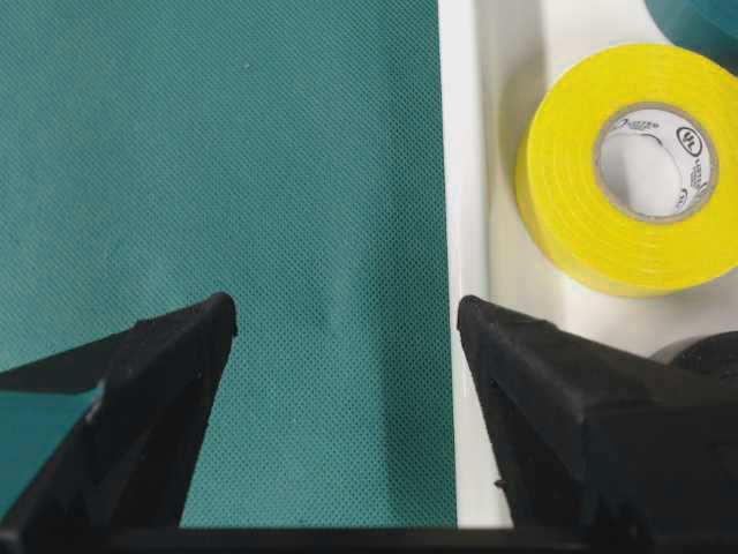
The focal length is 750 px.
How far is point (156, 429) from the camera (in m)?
0.13
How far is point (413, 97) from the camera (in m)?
0.24
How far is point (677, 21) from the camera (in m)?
0.23
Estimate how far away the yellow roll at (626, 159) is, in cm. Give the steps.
Real size ≈ 7.4 cm
Endpoints: (626, 45), (626, 294)
Apparent size = 294 - 45 = 249 px
Depth = focal length · real size / apparent size = 750 · 7.4 / 249 = 22.3 cm
